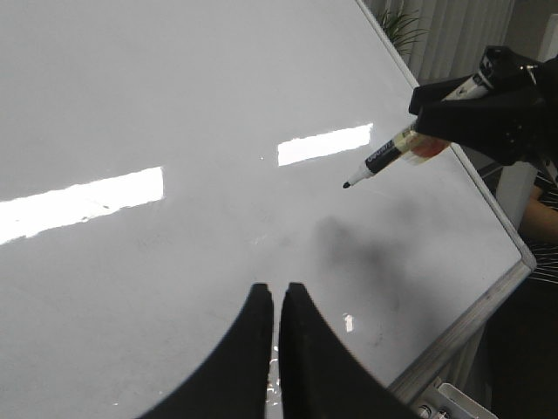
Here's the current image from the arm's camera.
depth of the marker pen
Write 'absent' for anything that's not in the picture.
The depth of the marker pen is 0.326 metres.
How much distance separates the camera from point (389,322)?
The estimated depth of point (389,322) from the camera is 0.355 metres.
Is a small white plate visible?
No
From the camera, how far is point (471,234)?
The range from the camera to point (471,234) is 0.495 metres.
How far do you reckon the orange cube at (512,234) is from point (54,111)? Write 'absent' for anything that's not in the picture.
absent
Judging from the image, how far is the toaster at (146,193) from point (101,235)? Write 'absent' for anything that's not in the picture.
absent
